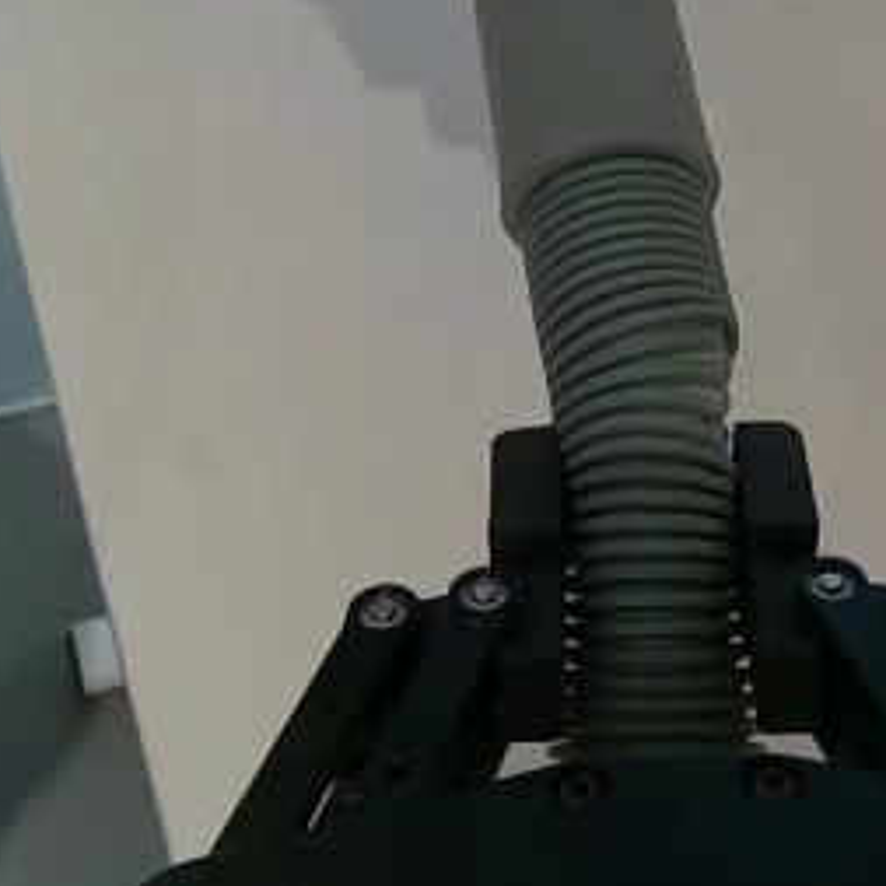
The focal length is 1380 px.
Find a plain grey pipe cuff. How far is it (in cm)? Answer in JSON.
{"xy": [583, 50], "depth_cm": 18.6}
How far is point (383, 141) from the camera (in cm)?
38.7
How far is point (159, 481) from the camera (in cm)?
30.0
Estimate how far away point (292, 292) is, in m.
0.34
